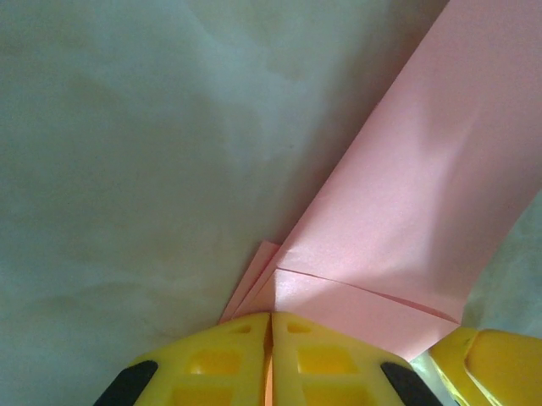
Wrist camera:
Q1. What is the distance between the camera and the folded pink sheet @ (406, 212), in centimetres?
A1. approx. 9.8 centimetres

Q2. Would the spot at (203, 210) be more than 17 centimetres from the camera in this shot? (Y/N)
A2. N

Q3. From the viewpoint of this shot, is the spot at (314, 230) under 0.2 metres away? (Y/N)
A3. Y

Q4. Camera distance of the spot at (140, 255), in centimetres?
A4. approx. 7.1 centimetres

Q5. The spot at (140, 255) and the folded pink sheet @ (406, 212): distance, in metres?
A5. approx. 0.074 metres

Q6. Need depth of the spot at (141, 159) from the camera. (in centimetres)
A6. approx. 6.5 centimetres

